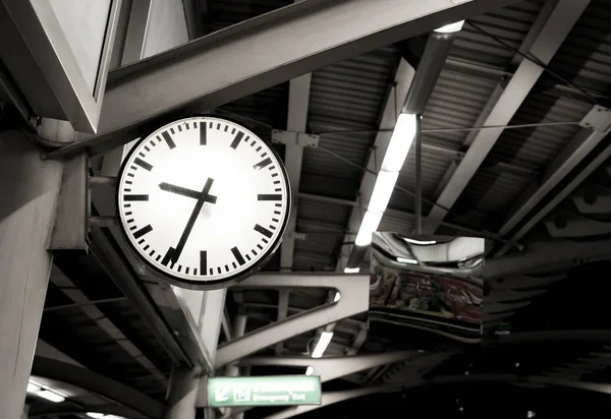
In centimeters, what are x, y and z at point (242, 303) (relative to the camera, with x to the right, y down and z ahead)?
(-148, 222, 1650)

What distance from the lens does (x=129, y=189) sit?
10.2 ft

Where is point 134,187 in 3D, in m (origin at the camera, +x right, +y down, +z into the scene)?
(-0.76, -0.10, 3.13)

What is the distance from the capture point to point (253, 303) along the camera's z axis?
16219 mm

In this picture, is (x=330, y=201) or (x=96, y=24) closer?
(x=96, y=24)

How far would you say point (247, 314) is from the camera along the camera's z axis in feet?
57.7

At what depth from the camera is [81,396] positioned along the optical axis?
13.8 metres

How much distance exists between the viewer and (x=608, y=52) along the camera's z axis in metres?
6.27

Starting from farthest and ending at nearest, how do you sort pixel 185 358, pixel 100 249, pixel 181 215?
pixel 185 358 > pixel 100 249 > pixel 181 215

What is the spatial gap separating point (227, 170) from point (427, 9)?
48.1 inches

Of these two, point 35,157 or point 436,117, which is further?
point 436,117

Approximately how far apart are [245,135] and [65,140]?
796 mm

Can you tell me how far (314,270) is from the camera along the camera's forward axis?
44.2ft

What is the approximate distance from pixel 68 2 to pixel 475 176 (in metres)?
7.11

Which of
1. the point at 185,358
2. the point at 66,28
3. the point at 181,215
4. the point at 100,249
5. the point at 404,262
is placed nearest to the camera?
the point at 66,28

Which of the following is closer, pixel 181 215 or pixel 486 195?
pixel 181 215

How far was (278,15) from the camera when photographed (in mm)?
3346

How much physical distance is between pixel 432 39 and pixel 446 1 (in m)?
2.11

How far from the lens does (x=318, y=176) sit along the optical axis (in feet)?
32.2

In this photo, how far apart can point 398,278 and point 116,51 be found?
3336 mm

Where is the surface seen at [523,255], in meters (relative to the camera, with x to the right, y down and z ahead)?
(3.21, 0.68, 10.27)

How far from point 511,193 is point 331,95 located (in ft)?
10.0

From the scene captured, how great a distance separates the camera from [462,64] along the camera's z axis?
6840mm
